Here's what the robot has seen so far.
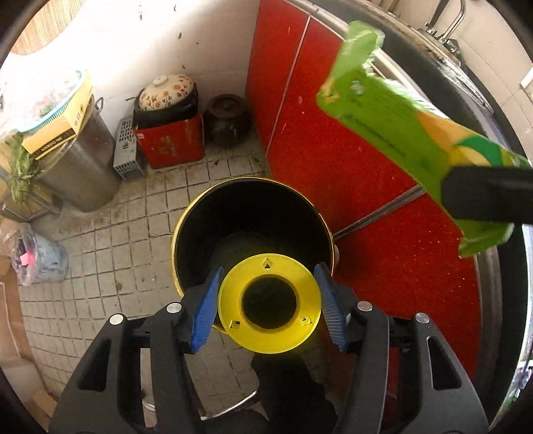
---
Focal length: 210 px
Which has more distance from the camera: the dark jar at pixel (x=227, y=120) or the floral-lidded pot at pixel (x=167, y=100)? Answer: The dark jar
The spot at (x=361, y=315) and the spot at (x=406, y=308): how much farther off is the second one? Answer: 16.7 centimetres
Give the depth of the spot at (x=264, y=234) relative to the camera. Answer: 46.6 centimetres
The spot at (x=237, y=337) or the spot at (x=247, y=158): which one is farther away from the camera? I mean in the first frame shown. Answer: The spot at (x=247, y=158)
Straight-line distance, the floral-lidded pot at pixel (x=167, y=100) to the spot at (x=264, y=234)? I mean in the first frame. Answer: 55.3 centimetres
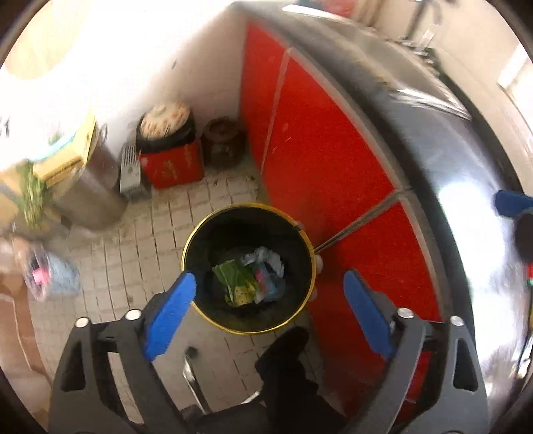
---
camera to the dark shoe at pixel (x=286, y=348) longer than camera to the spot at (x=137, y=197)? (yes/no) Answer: No
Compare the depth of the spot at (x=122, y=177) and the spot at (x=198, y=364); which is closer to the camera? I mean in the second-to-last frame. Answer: The spot at (x=198, y=364)
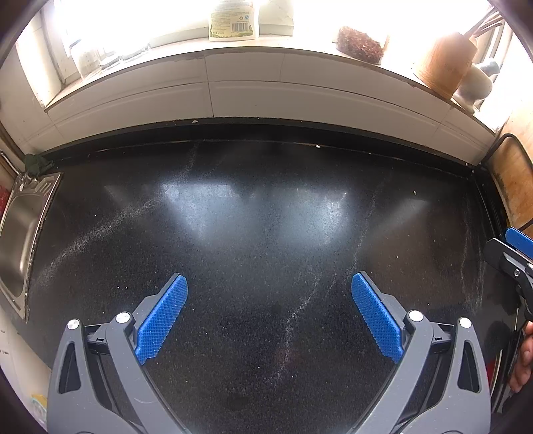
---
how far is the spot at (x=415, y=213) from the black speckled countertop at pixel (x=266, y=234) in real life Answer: 27.3 centimetres
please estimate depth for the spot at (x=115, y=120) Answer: 30.3 centimetres
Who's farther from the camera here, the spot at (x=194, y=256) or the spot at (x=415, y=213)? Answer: The spot at (x=415, y=213)
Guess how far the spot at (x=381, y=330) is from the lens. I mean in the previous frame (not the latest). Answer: 6.3 centimetres
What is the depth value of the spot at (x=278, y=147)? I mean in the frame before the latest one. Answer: 57.0 centimetres
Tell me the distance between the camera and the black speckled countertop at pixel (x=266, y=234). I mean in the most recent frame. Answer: 27.6 centimetres
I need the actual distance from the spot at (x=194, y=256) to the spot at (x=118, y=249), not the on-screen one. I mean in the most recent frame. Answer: 13.3 centimetres
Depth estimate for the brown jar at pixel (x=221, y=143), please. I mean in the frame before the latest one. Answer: 81.8 centimetres
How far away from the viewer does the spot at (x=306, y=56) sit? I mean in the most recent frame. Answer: 22.1 centimetres
